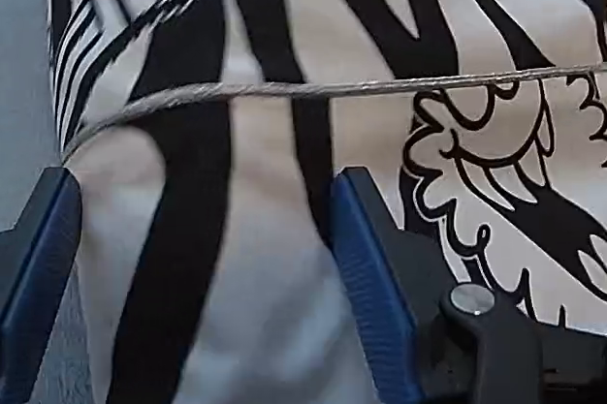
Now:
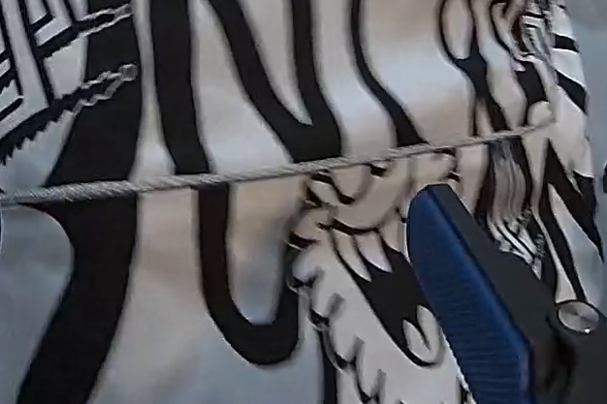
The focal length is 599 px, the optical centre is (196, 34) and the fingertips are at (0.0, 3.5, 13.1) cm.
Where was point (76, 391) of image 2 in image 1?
[175, 336]
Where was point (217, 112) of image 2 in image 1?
[310, 25]
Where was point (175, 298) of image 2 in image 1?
[281, 216]
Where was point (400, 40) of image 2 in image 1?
out of view
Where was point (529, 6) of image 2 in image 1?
out of view
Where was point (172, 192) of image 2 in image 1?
[265, 99]
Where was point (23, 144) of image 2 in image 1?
[105, 69]
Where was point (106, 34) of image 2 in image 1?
out of view
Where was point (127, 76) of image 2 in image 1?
out of view
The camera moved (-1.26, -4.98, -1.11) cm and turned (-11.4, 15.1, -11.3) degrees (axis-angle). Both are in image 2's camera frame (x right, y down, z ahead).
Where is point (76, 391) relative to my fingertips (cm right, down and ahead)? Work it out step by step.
Same point in image 1: (175, 336)
Lens distortion: too large to triangulate
Depth by eye: about 11.6 cm
Right of the camera: about -2.7 cm
Down from the camera: about 8.1 cm
From the fingertips = (right, down, depth) - fingertips = (-2.7, 8.1, 11.6) - (0.0, 3.5, 13.1) = (-2.7, 4.6, -1.5) cm
Would the fingertips close on that exact spot? no
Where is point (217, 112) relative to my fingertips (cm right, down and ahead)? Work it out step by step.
Same point in image 1: (310, 25)
Lens distortion: small
With the camera's turn undone = (310, 25) rotated by (11.4, -15.1, 11.3) degrees = (163, -88)
Parallax in y = -88 - 112 = -200 px
Pixels from centre = -88 - 34 = -122 px
Depth = (focal length * move down - pixels from centre * move ahead) / parallax = (599 * (-4.98) - (-122) * (-1.11)) / (-200) = (-2983.02 - 135.42) / (-200) = -3118.44 / (-200) = 15.6 cm
Right of the camera = (x - centre x) * depth / focal length = (217 - 196) * 15.6 / 599 = 0.5 cm
Down from the camera = (y - centre y) * depth / focal length = (112 - 34) * 15.6 / 599 = 2.0 cm
From the fingertips = (right, down, depth) - fingertips = (0.5, 2.0, 15.6) - (0.0, 3.5, 13.1) = (0.5, -1.5, 2.5) cm
Would the fingertips close on that exact spot? no
